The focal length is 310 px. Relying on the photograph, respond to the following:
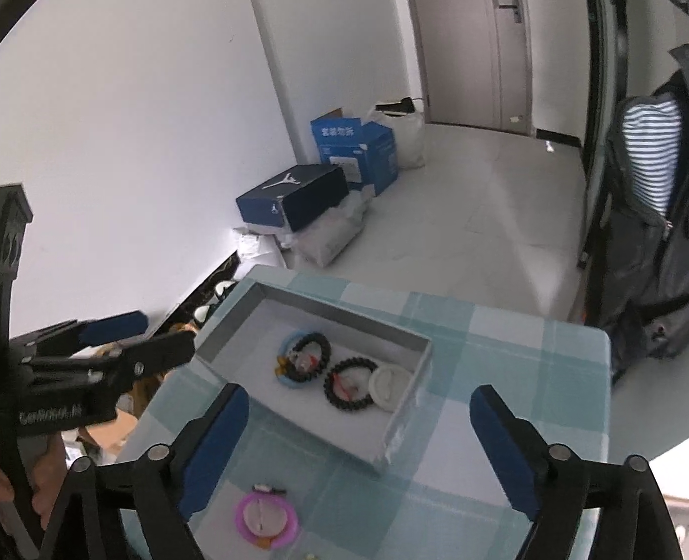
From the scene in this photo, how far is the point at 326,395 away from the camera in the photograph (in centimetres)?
25.1

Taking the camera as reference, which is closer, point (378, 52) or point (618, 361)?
point (618, 361)

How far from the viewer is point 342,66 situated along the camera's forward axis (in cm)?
135.3

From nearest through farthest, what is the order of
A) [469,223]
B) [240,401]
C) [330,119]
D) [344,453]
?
[240,401] → [344,453] → [469,223] → [330,119]

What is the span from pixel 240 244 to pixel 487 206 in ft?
3.271

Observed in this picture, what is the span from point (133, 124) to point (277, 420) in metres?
0.945

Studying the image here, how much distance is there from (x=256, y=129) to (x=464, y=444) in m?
1.208

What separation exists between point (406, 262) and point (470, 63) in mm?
1791

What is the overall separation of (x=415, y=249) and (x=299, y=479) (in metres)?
0.926

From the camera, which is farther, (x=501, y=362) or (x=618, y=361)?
(x=618, y=361)

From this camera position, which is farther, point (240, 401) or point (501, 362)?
point (501, 362)

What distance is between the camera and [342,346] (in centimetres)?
28.5

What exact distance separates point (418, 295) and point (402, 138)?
129.2 centimetres

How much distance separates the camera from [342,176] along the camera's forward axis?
1.141 m

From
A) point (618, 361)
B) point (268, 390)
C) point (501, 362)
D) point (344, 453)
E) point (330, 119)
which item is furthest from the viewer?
point (330, 119)

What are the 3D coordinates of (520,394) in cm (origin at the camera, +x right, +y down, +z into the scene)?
(14.6, 9.4, 21.3)

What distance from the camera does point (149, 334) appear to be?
0.897 metres

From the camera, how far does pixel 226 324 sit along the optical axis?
270mm

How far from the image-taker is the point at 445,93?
195.3 centimetres

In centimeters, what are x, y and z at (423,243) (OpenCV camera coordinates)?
(28.0, -13.3, 106.8)

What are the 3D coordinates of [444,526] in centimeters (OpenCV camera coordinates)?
(6.9, 17.2, 15.6)

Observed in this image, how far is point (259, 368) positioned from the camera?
0.947 feet

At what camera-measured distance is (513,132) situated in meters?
1.851
